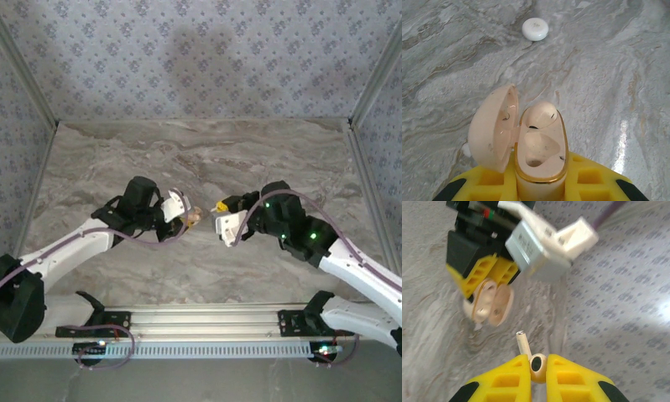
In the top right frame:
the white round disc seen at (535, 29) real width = 50 mm
